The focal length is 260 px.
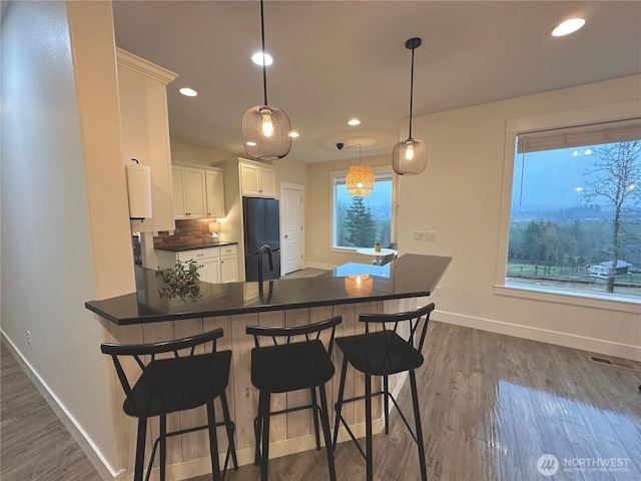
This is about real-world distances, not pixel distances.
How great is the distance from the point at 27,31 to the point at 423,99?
3.16 metres

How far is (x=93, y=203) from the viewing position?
1.24m

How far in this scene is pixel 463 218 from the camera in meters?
3.17

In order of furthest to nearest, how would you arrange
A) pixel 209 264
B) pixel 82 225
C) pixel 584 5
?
pixel 209 264, pixel 584 5, pixel 82 225

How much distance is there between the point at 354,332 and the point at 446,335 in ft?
6.43

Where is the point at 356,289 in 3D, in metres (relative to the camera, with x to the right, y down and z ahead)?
(0.21, 0.28, 1.52)

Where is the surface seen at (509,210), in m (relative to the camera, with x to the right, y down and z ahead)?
(2.12, -0.33, 2.93)

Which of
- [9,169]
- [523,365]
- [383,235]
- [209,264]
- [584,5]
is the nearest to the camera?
[584,5]

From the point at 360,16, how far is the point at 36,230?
254 cm

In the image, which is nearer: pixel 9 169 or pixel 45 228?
pixel 45 228

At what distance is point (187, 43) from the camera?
1893mm

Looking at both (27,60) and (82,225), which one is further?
(27,60)

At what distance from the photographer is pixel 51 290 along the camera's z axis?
5.52 feet

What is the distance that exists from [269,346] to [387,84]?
251 cm

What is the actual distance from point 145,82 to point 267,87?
113 cm

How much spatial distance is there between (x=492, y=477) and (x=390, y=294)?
1.14 m

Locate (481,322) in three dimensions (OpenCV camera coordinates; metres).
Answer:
(1.94, 0.99, 3.16)

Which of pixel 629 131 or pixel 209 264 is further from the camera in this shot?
pixel 209 264

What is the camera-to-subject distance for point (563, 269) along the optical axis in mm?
2908

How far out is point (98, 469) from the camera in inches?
56.9

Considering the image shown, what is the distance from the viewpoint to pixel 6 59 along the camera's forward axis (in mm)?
1947

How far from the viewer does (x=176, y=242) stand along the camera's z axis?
14.6ft

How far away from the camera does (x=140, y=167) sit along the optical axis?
139 centimetres
